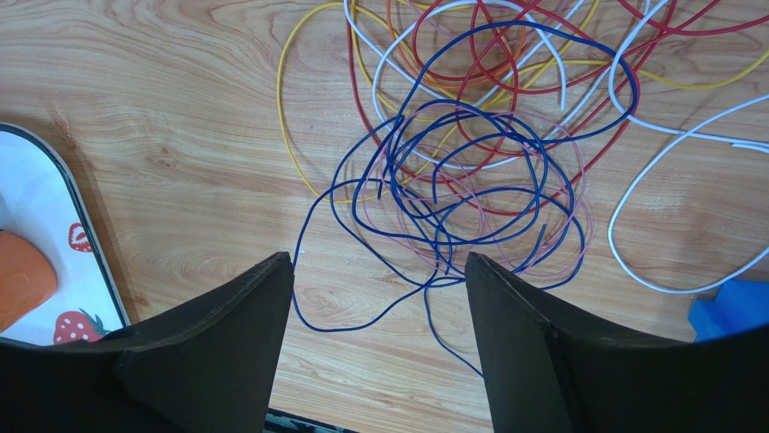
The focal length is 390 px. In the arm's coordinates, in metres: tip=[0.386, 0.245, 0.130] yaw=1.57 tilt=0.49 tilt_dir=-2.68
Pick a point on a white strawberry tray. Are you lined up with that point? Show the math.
White strawberry tray: at (44, 215)
Where the gripper would land: (420, 169)
Offset right in the image ≈ -0.343 m
Offset up in the image ≈ -0.067 m
Image right, in the arm's axes = (cos(yaw), sin(yaw)) = (cos(1.57), sin(1.57)) = (0.001, 1.000)
Image up, in the arm's axes = (-sin(yaw), cos(yaw)) = (-1.000, 0.001)
Move = offset right * image right + offset up * image up = -0.343 * (0.001, 1.000) + (-0.067) * (-1.000, 0.001) = (0.067, -0.343) m
Target = tip + move = (0.386, 0.245) + (0.067, -0.343) = (0.453, -0.098) m
Distance to move = sqrt(0.067^2 + (-0.343)^2) = 0.349 m
Lined up (within 0.02 m)? 0.349 >= 0.02, so no
